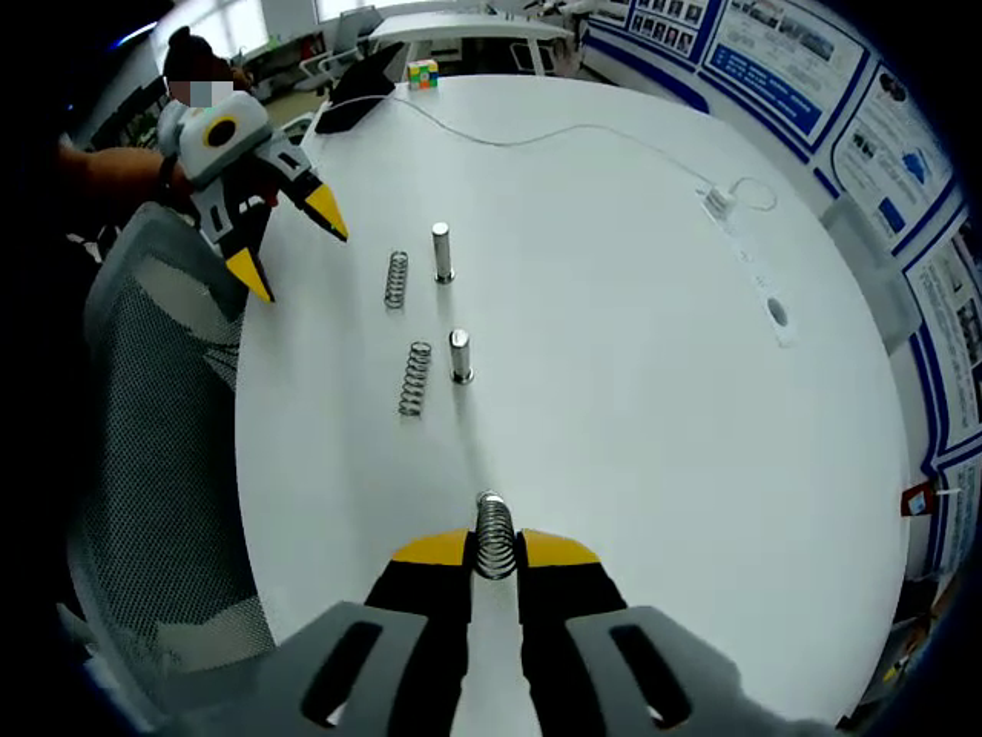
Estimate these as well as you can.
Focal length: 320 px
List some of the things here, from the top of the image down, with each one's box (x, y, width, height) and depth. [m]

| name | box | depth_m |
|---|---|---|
| white desk | [236, 77, 671, 658] | 0.253 |
| silver metal pin | [433, 223, 21, 61] | 0.208 |
| silver metal pin | [448, 329, 26, 55] | 0.180 |

